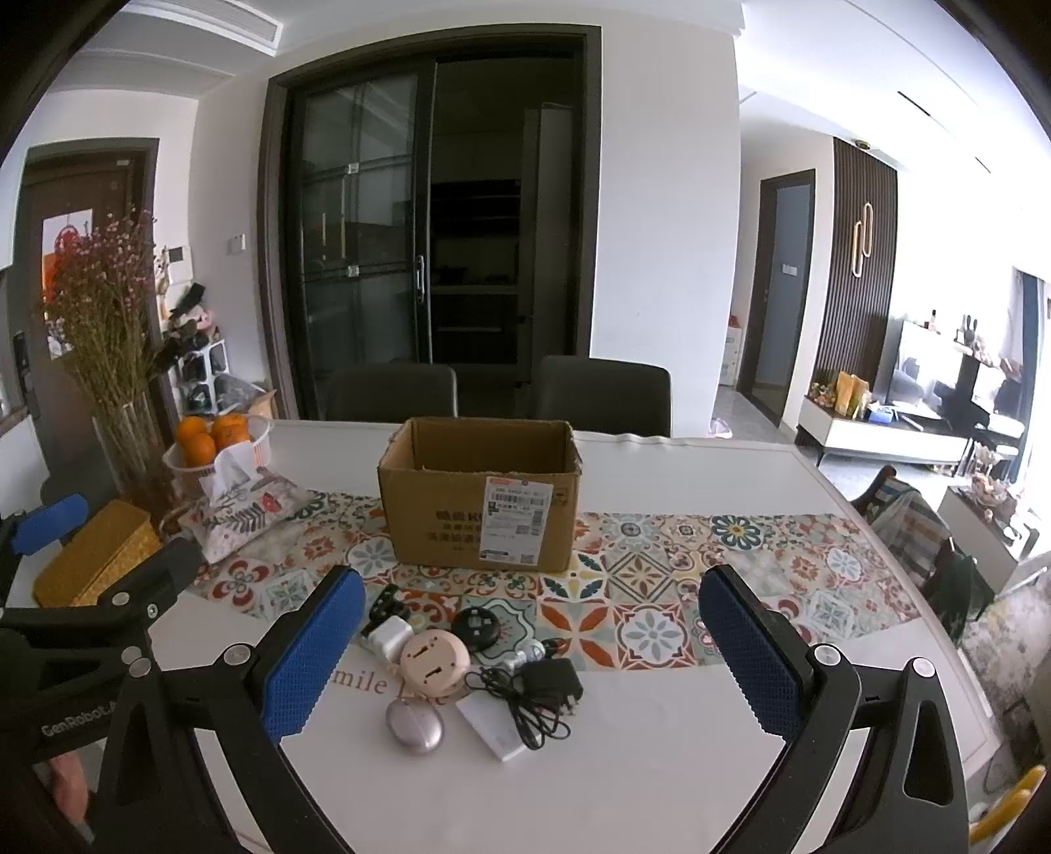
Question: How wide is the cardboard box at pixel (x=476, y=493), so I know how far to open the claw, in cm? Return JSON.
Answer: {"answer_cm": 23}

Question: What is the distance between the camera and the patterned table runner, in cm? Return JSON.
Answer: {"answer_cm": 47}

Question: If you measured straight from the cardboard box at pixel (x=476, y=493) to the patterned table runner at pixel (x=625, y=603) with a ruler, what would you get, in cm? Return JSON.
Answer: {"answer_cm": 23}

